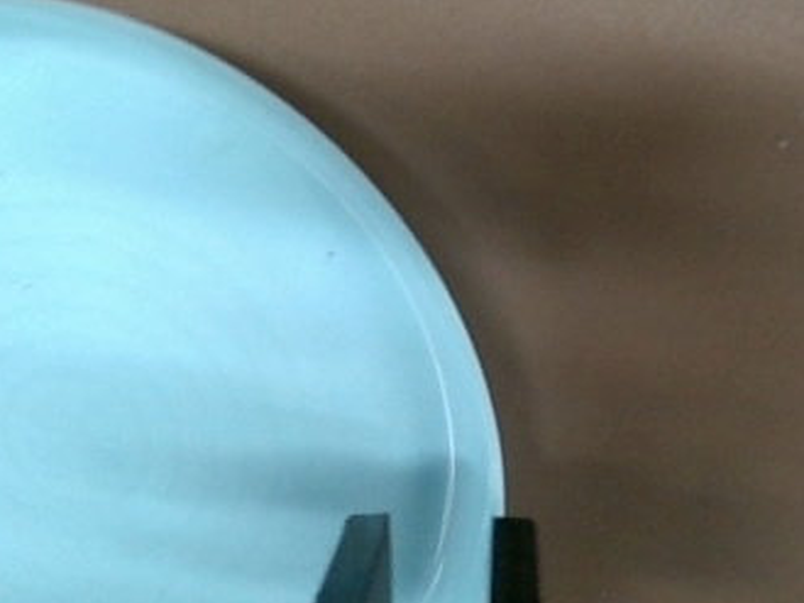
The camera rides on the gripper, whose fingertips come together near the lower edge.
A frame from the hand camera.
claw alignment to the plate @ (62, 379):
8cm left, 3cm up
